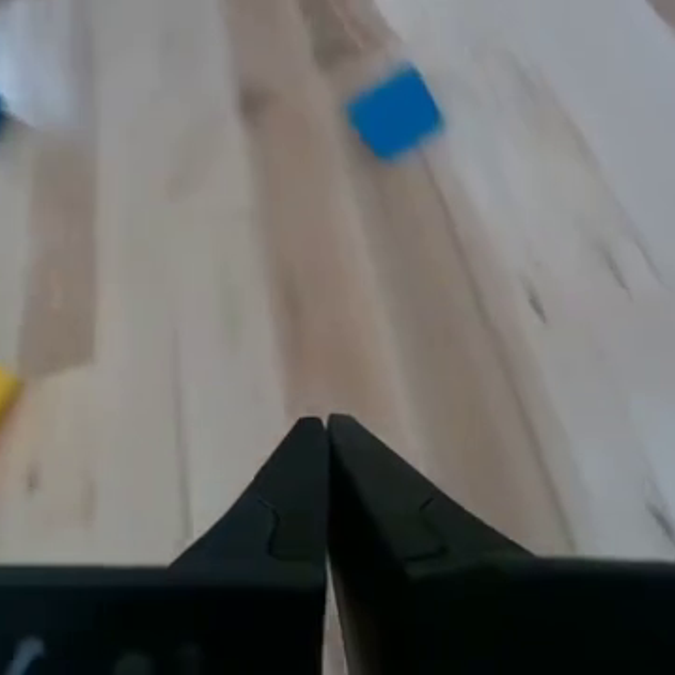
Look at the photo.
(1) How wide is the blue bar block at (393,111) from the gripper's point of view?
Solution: I'd estimate 0.032 metres.
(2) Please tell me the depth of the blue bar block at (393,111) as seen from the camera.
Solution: 0.257 metres, roughly.
